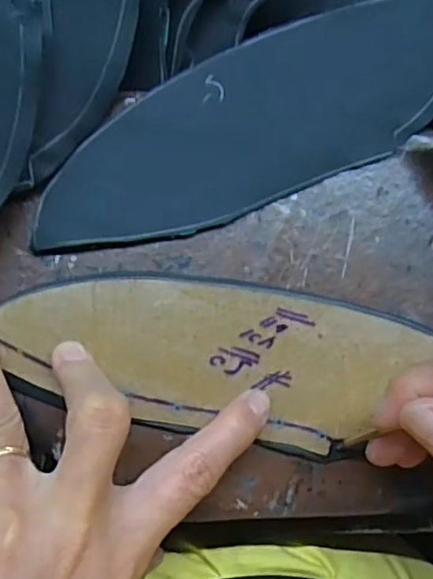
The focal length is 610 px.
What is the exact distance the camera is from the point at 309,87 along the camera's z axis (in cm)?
27.1

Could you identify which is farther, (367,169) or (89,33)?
(367,169)

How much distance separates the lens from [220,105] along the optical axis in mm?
263

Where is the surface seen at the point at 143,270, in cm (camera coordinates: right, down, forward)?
(-3.0, -0.8, 25.7)

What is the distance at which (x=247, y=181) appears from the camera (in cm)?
26.3

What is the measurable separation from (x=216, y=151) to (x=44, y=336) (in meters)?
0.104

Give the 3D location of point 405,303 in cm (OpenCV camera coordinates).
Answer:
(8.5, 0.6, 26.8)

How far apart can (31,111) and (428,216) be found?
6.80 inches

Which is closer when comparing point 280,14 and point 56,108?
point 56,108

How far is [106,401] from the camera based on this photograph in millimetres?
200

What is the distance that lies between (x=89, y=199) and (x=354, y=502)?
0.557 feet

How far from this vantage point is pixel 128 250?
256 millimetres

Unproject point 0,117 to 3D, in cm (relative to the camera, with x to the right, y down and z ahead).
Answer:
(-7.8, -6.3, 23.1)

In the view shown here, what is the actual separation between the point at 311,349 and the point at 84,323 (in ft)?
0.310

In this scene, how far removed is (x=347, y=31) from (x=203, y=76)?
0.227 feet

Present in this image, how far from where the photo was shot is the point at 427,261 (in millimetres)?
271

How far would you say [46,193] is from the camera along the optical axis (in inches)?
9.81

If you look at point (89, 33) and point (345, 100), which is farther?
point (345, 100)

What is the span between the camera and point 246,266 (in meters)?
0.262

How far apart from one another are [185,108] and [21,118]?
65 mm

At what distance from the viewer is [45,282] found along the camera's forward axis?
9.90 inches
